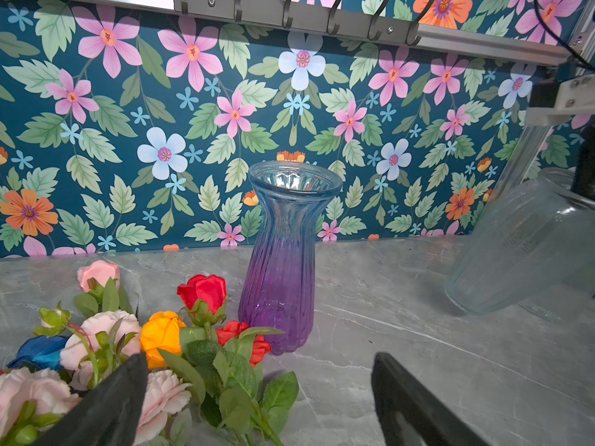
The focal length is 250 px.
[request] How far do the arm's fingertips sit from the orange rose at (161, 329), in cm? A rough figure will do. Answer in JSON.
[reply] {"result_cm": 24}
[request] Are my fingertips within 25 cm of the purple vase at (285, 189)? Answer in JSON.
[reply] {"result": true}
